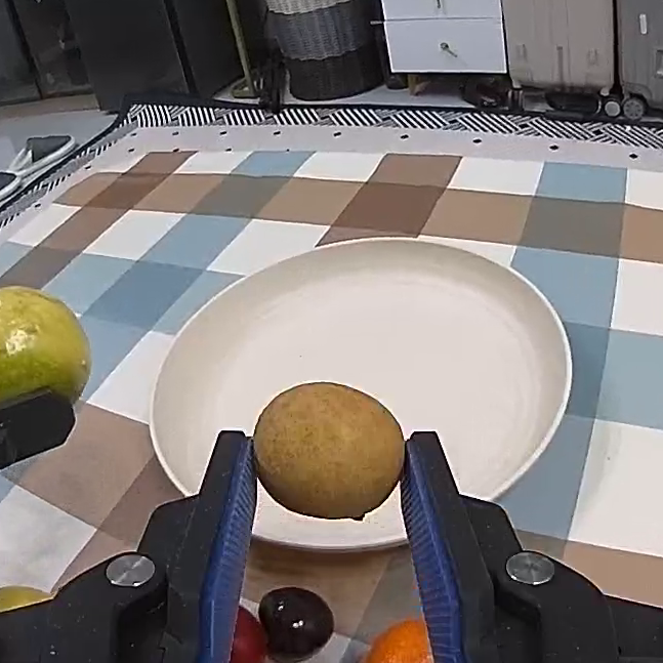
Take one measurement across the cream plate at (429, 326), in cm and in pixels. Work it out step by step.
Actual span ≈ 21.3 cm
Opposite edges: (161, 364), (569, 370)
Span in pixels = √((569 - 161)² + (370 - 364)²) = 408 px
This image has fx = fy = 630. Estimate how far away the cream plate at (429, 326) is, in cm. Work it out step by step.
Depth = focal length · actual span / span in pixels = 630 · 21.3 / 408 = 32.9 cm
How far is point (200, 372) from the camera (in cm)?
34.5
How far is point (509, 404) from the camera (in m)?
0.30
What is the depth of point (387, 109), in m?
1.97
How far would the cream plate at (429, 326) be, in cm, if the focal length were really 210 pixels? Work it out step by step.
Depth = focal length · actual span / span in pixels = 210 · 21.3 / 408 = 11.0 cm
